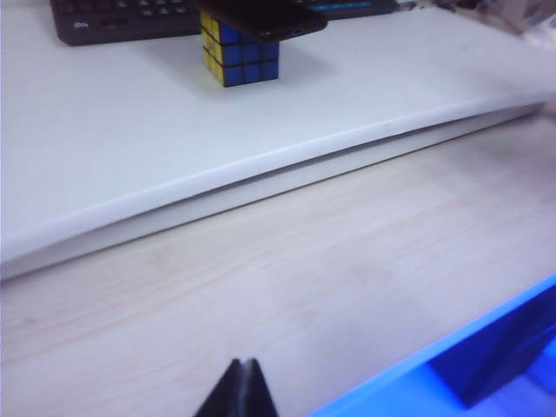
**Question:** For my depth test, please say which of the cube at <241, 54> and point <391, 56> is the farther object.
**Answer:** point <391, 56>

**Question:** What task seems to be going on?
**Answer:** Possibly picking up or placing the dark, flat object on the puzzle cube.

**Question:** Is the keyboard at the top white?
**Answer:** No, it's black.

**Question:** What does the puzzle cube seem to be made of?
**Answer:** It seems to be made of plastic.

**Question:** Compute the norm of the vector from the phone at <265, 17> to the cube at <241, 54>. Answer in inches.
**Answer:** 1.8 inches

